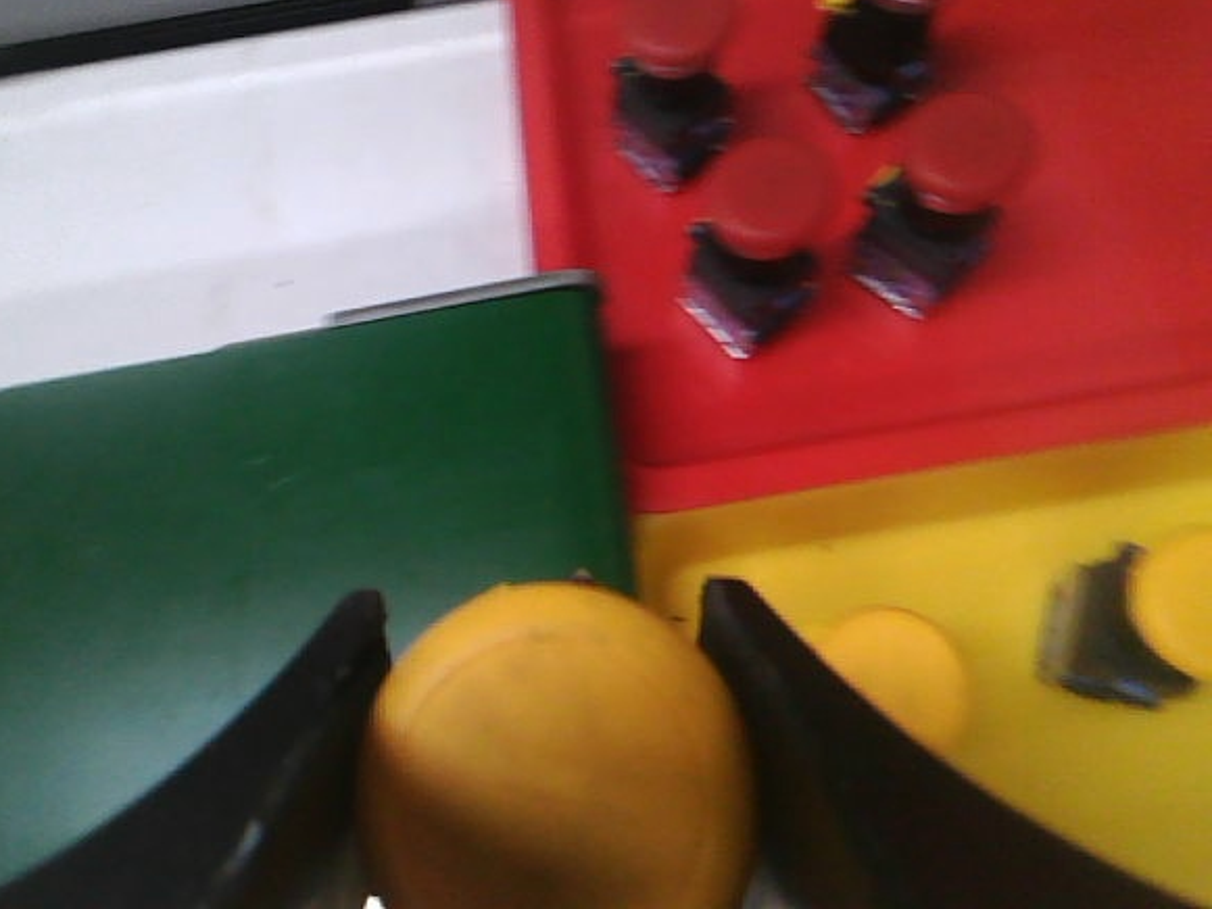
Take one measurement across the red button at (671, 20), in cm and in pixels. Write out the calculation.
Physical size ≈ 3.3 cm
Edges: (622, 20), (729, 20)
Size in pixels = 729 - 622 = 107 px
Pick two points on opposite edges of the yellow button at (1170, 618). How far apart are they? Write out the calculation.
Physical size ≈ 2.8 cm
Edges: (1170, 541), (1170, 661)
Size in pixels = 661 - 541 = 120 px
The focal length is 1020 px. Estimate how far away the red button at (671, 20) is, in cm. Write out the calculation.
Depth = focal length · physical size / size in pixels = 1020 · 3.3 / 107 = 31.5 cm
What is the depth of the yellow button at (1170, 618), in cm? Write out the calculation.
Depth = focal length · physical size / size in pixels = 1020 · 2.8 / 120 = 23.8 cm
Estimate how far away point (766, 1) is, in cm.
41.2
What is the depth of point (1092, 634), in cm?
28.4
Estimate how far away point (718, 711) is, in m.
0.089
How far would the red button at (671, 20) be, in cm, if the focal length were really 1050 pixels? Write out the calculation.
Depth = focal length · physical size / size in pixels = 1050 · 3.3 / 107 = 32.4 cm
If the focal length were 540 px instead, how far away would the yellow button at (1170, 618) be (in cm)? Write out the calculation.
Depth = focal length · physical size / size in pixels = 540 · 2.8 / 120 = 12.6 cm
